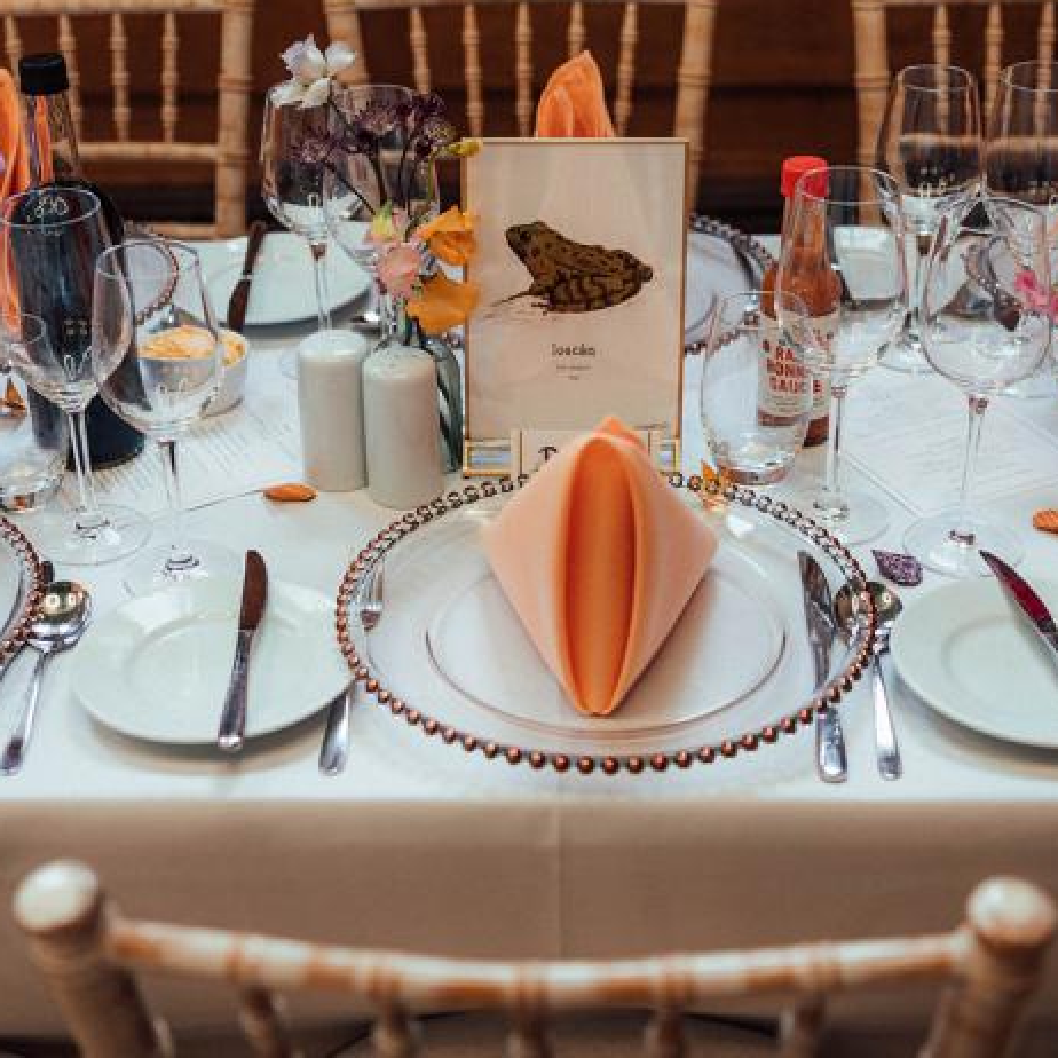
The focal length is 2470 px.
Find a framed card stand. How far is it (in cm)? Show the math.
Position in the image: (573, 296)
Edges: (534, 468), (591, 138)
Size in pixels = sqrt((591 - 534)^2 + (468 - 138)^2) = 335 px
True size ≈ 22.2 cm
Depth = focal length * true size / size in pixels = 2470 * 22.2 / 335 = 163.7 cm
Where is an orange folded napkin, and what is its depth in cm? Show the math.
Position in the image: (598, 564)
Edges: (596, 713), (605, 420)
Size in pixels = sqrt((605 - 596)^2 + (713 - 420)^2) = 293 px
True size ≈ 17.0 cm
Depth = focal length * true size / size in pixels = 2470 * 17.0 / 293 = 143.3 cm
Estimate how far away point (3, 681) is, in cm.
145.3
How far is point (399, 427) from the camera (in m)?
1.604
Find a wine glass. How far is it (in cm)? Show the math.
Position in the image: (983, 351)
Edges: (956, 575), (997, 200)
Size in pixels = sqrt((997 - 956)^2 + (575 - 200)^2) = 377 px
True size ≈ 24.3 cm
Depth = focal length * true size / size in pixels = 2470 * 24.3 / 377 = 159.2 cm
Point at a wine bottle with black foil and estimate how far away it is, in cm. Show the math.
Position in the image: (69, 170)
Edges: (37, 56), (115, 463)
Size in pixels = sqrt((115 - 37)^2 + (463 - 56)^2) = 414 px
True size ≈ 28.4 cm
Depth = focal length * true size / size in pixels = 2470 * 28.4 / 414 = 169.4 cm
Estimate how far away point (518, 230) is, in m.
1.625
